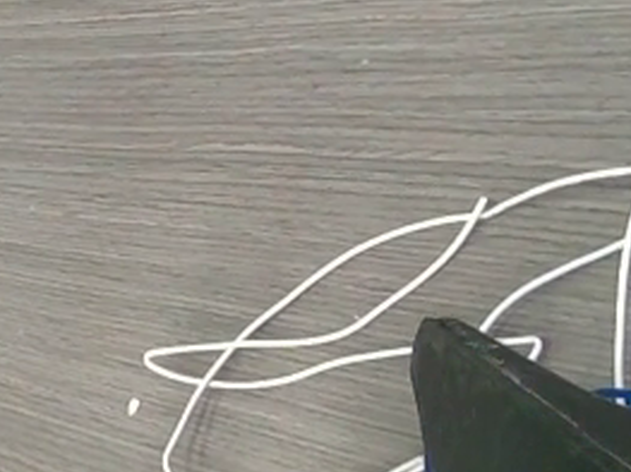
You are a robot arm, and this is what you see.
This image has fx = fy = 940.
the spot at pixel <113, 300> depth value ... 0.319 meters
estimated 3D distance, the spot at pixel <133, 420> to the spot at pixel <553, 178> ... 0.148 meters
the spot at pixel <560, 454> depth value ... 0.100 meters
